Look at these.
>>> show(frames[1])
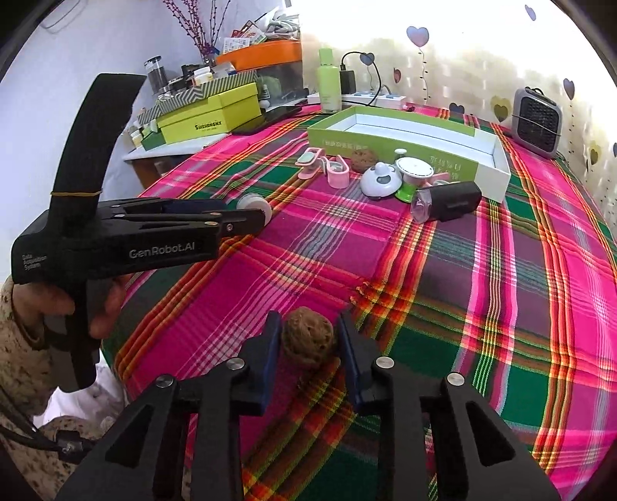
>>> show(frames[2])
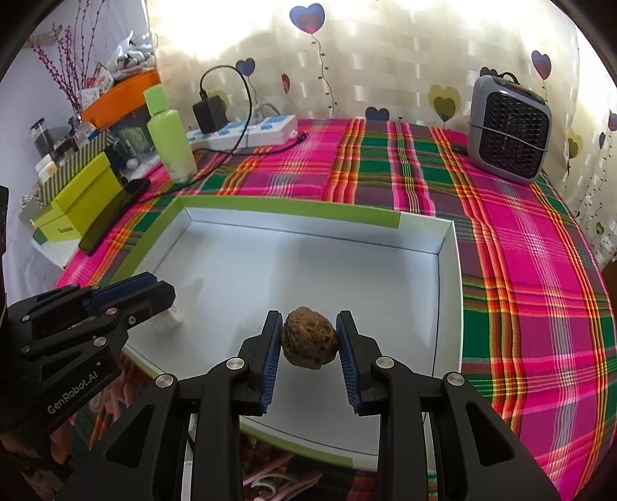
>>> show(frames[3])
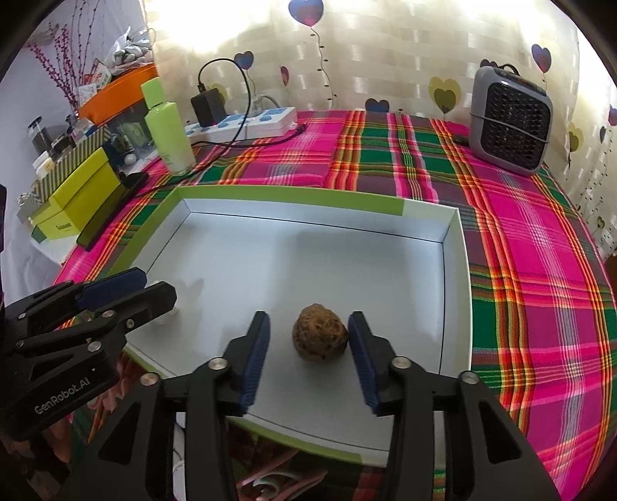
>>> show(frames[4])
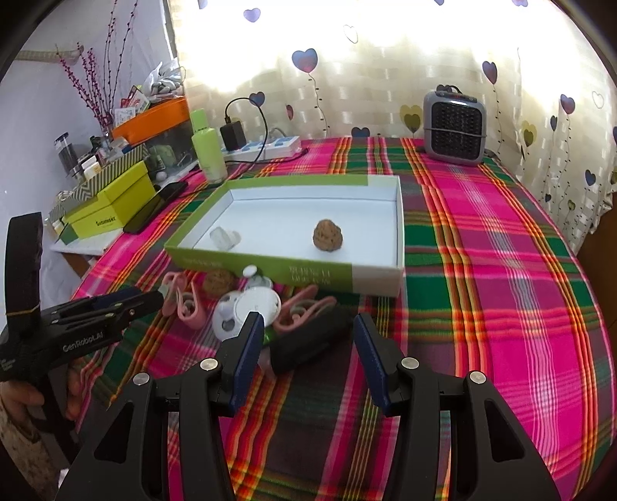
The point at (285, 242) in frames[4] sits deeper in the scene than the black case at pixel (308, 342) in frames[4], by 11.0cm.
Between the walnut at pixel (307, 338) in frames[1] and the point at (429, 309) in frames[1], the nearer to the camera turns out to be the walnut at pixel (307, 338) in frames[1].
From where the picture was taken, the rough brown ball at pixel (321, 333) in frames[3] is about 10.7cm away.
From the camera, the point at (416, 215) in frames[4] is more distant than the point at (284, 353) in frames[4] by 11.3cm.
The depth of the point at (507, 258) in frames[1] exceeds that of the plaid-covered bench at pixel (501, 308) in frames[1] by 2.4cm.
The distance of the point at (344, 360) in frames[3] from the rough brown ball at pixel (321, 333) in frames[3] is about 2.8cm.
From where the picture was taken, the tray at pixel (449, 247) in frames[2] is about 13.4cm away.
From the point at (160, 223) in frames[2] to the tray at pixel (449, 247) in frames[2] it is 23.7cm.
